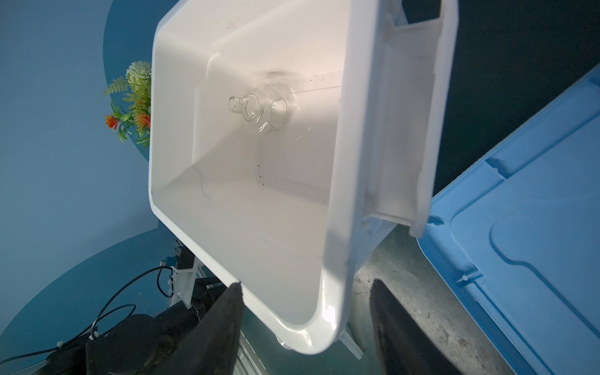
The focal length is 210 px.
the spot at (141, 170) depth estimate (mm) ... 588
measured depth of the spot at (322, 344) (mm) ... 99
nearer item, the spot at (327, 304) vs the spot at (147, 359) ... spot at (327, 304)
